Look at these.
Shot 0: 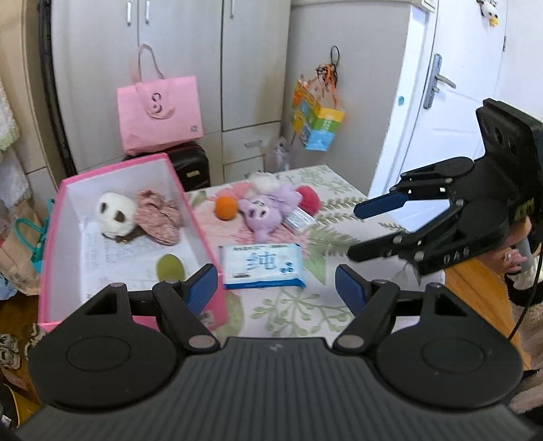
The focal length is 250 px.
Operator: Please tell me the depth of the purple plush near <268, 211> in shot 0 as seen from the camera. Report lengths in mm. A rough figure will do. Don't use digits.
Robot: four hundred twenty-two millimetres
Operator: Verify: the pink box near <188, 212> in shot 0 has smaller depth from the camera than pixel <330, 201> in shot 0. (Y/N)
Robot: Y
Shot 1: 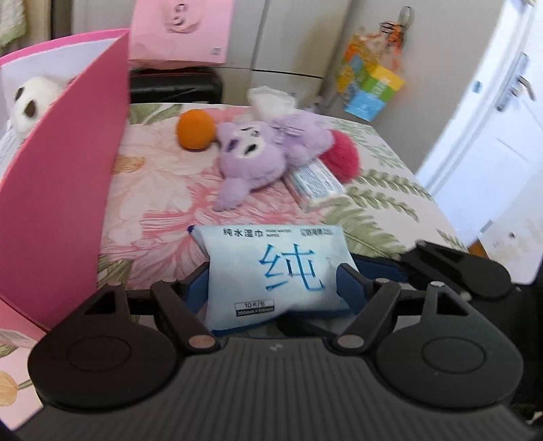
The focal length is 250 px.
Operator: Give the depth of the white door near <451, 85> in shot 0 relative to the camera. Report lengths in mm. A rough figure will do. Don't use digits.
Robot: six hundred eighty-one millimetres
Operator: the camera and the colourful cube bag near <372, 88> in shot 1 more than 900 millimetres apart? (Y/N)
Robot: N
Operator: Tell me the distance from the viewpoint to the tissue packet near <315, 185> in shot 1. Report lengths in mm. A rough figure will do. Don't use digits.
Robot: two hundred twenty-one millimetres
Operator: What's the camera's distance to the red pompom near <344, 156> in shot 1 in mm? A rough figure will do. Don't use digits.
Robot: two hundred forty-eight millimetres
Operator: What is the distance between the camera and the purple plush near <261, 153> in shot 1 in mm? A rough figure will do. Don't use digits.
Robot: two hundred four millimetres
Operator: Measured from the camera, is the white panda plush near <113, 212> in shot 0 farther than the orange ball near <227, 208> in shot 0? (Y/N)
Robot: N
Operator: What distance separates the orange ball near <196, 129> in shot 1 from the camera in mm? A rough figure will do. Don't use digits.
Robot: two hundred twenty-nine millimetres
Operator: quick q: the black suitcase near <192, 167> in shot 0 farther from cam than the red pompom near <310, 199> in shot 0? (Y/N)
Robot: Y
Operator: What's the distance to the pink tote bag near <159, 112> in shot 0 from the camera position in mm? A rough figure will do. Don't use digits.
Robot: eight hundred twenty-one millimetres
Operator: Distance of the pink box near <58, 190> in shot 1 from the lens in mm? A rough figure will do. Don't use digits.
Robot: eighty-seven millimetres
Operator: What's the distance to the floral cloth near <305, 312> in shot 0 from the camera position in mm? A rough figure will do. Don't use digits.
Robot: three hundred twenty millimetres
